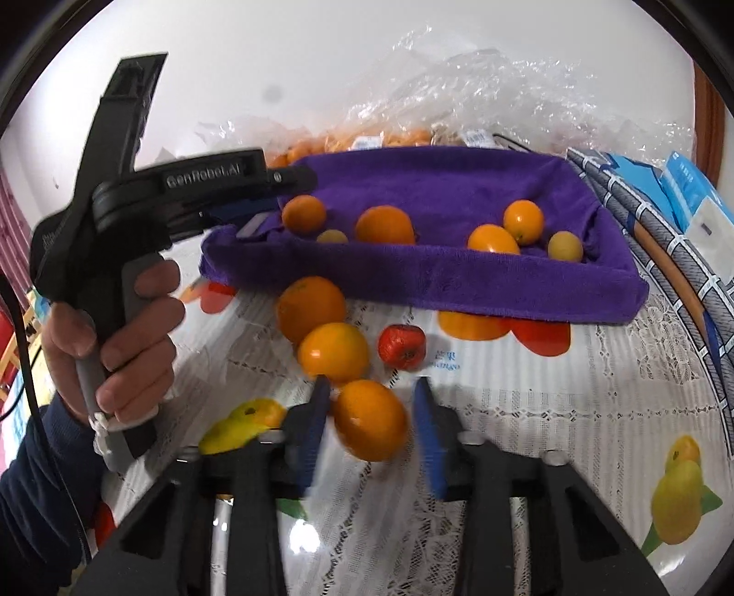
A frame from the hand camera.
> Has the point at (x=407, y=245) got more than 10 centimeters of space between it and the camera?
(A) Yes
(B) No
A
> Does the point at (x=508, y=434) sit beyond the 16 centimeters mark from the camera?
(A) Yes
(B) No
B
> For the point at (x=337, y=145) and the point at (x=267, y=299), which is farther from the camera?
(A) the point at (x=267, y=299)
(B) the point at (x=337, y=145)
B
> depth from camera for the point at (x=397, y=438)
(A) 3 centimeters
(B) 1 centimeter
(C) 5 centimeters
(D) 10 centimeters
D
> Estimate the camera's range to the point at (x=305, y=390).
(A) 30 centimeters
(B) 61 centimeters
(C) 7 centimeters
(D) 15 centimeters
D
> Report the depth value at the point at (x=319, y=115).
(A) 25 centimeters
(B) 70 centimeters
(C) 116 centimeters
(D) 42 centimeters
D
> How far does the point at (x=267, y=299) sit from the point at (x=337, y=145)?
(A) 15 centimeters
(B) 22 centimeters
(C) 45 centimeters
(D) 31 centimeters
D
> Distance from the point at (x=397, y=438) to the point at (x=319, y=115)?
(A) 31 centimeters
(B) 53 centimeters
B
